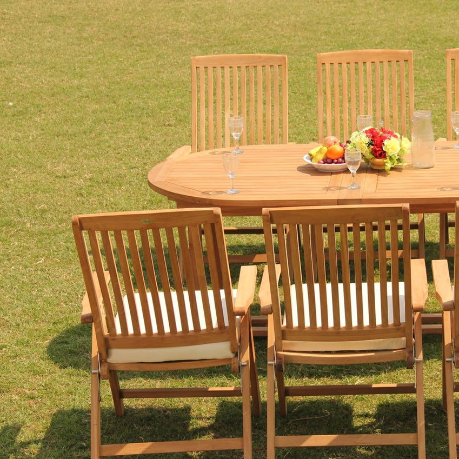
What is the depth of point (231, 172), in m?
4.664
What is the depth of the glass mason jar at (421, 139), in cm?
498.4
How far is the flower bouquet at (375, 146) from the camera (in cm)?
491.8
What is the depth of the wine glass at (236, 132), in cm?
518.0
